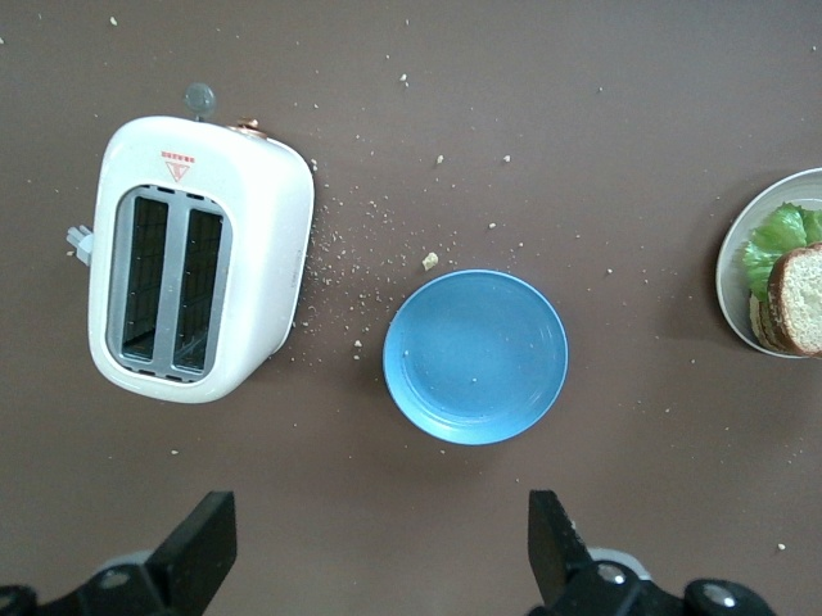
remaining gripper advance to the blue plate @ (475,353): 38.7 centimetres
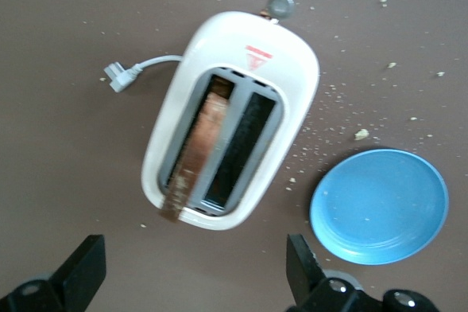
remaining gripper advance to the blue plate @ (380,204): 30.5 centimetres
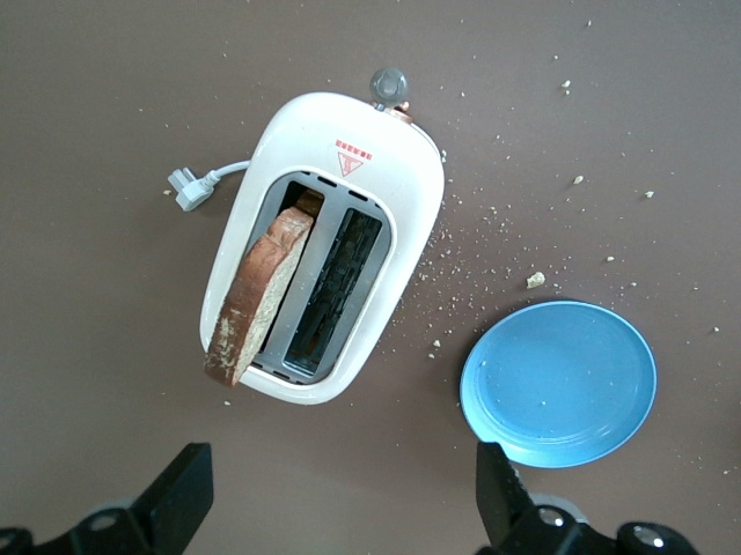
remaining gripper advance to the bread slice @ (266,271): 8.2 centimetres
